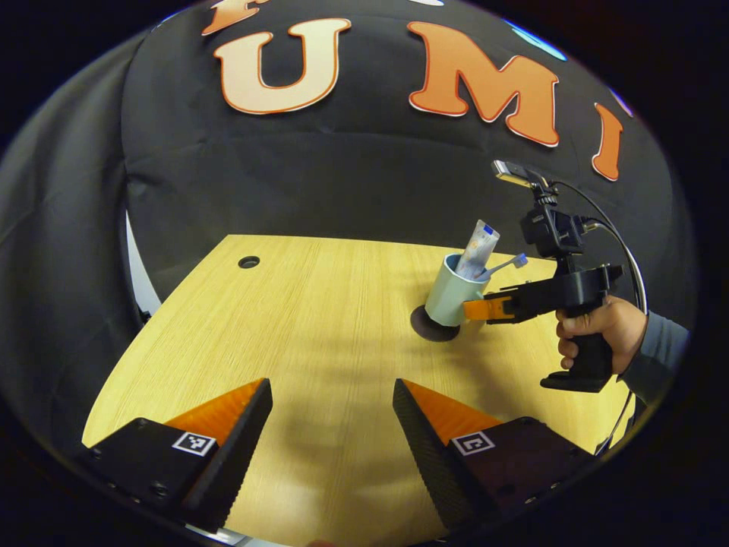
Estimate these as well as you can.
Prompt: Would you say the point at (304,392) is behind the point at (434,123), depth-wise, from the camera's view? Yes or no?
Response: No.

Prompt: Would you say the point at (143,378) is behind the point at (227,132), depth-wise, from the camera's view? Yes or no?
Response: No.

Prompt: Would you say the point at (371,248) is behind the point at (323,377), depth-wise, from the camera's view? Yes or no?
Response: Yes.

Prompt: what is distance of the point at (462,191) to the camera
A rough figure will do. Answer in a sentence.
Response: From where the picture was taken, the point at (462,191) is about 19 inches away.

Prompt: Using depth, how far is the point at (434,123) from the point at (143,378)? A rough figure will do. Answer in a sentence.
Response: The point at (434,123) and the point at (143,378) sit about 28 inches from each other.

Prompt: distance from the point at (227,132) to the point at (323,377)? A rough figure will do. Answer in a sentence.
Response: A straight line from the point at (227,132) to the point at (323,377) would be 23 inches long.

